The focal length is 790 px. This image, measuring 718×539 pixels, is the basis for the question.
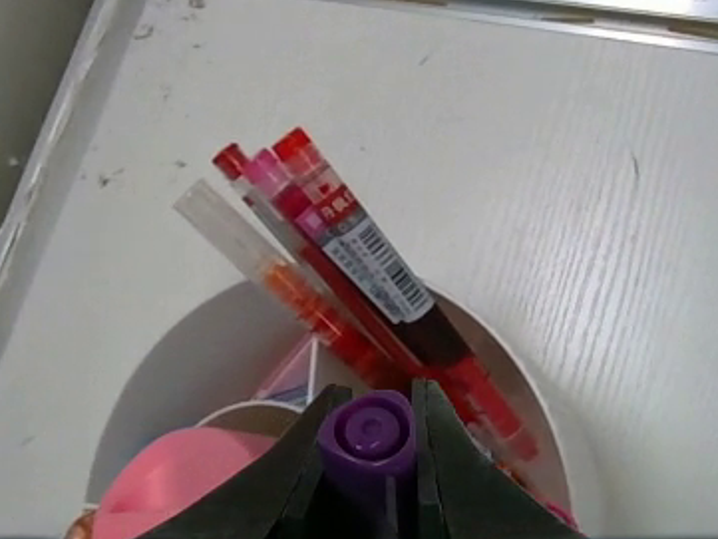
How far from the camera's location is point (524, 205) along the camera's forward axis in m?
0.304

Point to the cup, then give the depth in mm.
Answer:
(150, 394), 251 mm

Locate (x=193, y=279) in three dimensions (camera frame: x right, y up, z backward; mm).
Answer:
(-74, -5, -362)

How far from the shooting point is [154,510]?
14.9 cm

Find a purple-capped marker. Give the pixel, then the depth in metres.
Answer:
(366, 438), 0.110 metres

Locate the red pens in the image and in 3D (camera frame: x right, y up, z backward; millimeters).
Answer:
(349, 245), at (-2, 6, -192)

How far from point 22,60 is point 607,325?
35.3 centimetres

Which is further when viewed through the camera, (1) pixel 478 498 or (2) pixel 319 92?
(2) pixel 319 92

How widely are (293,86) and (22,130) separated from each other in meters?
0.187

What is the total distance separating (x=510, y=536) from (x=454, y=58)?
0.935 feet

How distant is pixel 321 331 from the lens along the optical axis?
20.1 centimetres

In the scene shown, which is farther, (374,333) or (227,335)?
(227,335)

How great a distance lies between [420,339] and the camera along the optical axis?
0.200 m

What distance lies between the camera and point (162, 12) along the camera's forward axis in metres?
0.416

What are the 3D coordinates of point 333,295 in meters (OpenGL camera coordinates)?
(-0.006, -0.007, -0.200)

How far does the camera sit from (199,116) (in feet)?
1.266

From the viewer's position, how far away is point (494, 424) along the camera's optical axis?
0.676ft

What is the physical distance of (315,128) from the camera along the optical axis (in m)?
0.356

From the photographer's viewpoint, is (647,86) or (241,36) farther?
(241,36)

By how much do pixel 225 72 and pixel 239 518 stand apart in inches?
12.95
